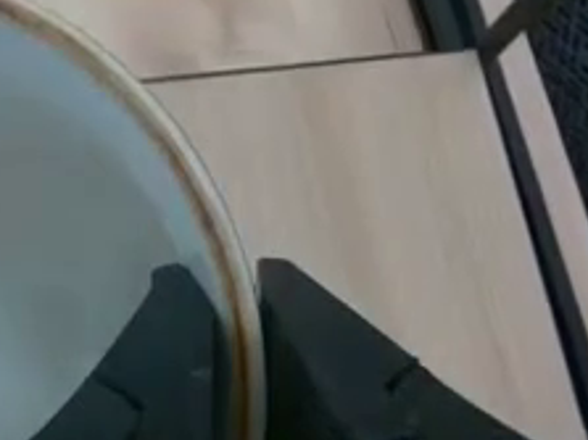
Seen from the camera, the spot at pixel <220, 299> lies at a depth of 0.094 m.
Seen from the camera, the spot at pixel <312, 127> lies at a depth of 0.304 m.
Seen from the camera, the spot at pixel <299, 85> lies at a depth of 0.308 m.
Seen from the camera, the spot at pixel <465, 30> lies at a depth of 0.356 m.
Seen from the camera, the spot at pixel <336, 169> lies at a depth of 0.301 m.
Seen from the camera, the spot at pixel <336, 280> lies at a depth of 0.289 m.
